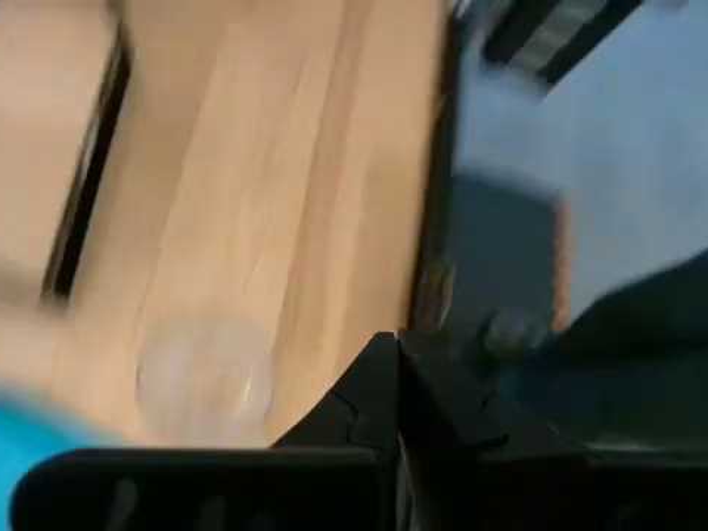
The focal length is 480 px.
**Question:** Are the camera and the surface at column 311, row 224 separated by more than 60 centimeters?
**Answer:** nope

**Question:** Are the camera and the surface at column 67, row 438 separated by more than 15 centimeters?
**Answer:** yep

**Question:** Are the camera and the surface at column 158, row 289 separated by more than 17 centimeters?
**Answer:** yep

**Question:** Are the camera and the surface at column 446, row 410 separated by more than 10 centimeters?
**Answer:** nope

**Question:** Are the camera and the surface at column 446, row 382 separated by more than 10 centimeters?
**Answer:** nope

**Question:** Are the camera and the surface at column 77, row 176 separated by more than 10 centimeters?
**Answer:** yep

